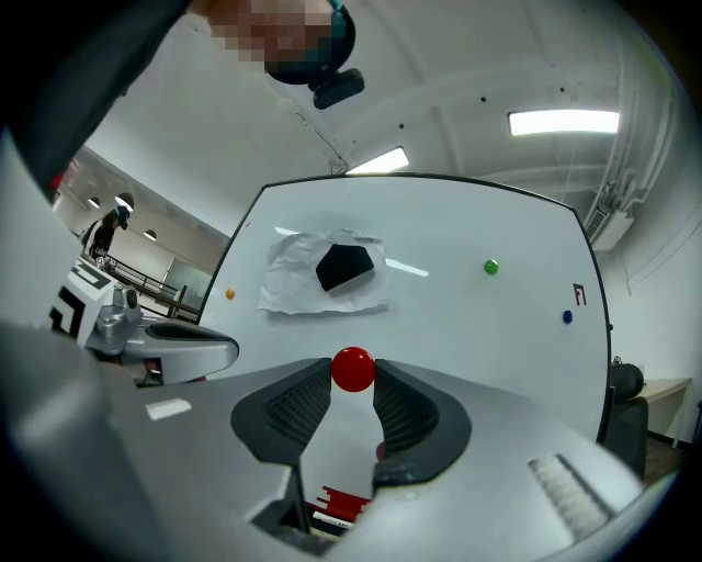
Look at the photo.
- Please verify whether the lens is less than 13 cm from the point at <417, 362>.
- Nope
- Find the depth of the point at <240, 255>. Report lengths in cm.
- Estimated at 46.1 cm.
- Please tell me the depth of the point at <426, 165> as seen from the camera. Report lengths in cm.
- That's 207.8 cm.
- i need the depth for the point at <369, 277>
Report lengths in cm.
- Around 33.6 cm.
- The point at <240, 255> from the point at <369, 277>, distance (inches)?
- Somewhere around 16.3 in.
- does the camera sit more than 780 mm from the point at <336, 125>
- Yep
